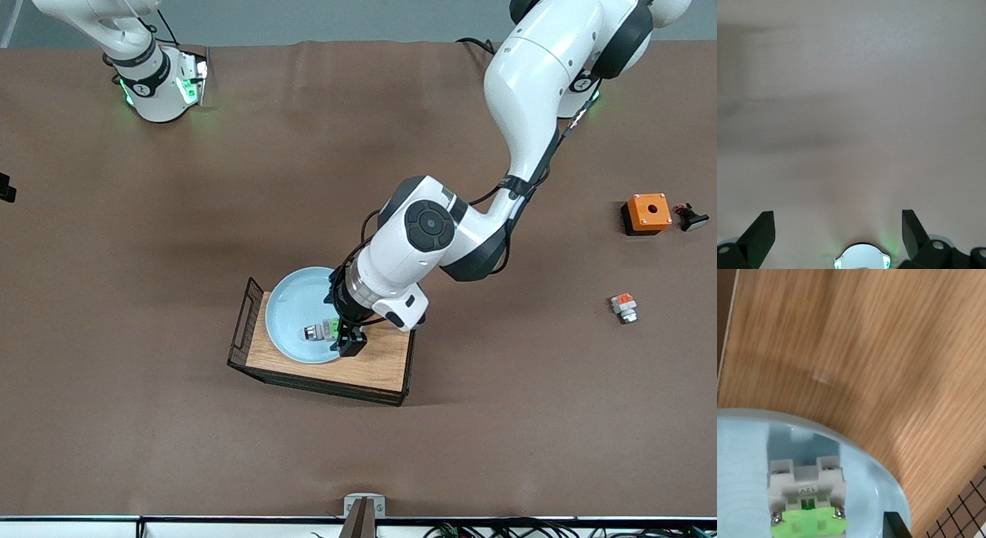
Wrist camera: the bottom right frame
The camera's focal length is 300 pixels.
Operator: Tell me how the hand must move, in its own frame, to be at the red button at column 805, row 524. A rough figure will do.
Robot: right by 0 in / up by 1 in / back by 1 in
